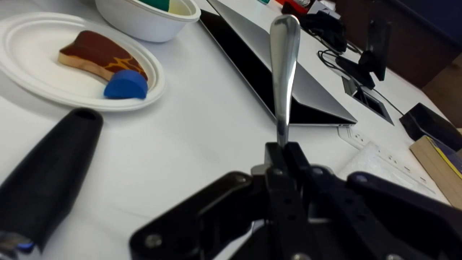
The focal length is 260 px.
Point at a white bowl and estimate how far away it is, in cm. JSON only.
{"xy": [148, 24], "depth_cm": 33.4}
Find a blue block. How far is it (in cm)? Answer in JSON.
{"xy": [126, 85], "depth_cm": 23.9}
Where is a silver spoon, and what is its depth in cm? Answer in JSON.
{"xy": [284, 61], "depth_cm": 17.0}
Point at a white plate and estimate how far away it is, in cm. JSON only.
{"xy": [32, 54], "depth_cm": 24.0}
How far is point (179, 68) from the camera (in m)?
0.364
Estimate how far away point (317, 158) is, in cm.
37.5
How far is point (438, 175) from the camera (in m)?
0.560
